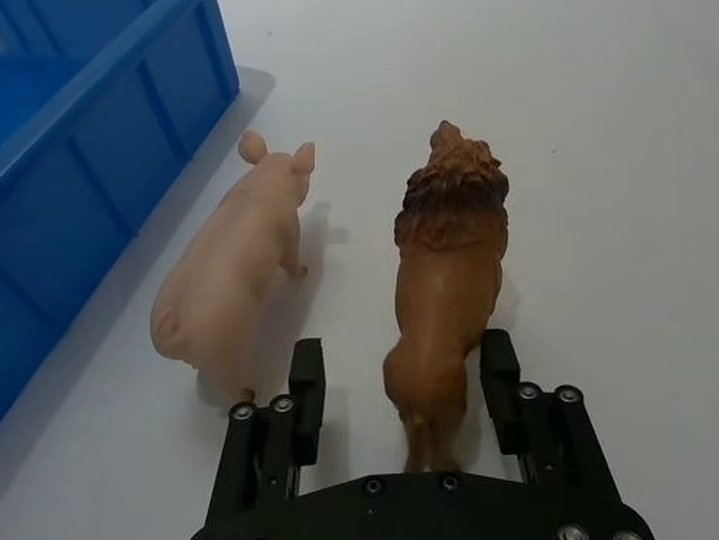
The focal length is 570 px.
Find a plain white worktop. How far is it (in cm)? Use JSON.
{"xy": [648, 80], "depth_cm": 29.2}
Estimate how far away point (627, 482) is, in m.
0.168
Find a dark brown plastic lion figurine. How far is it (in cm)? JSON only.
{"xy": [449, 282], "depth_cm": 15.5}
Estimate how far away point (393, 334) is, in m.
0.205
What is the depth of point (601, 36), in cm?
32.1
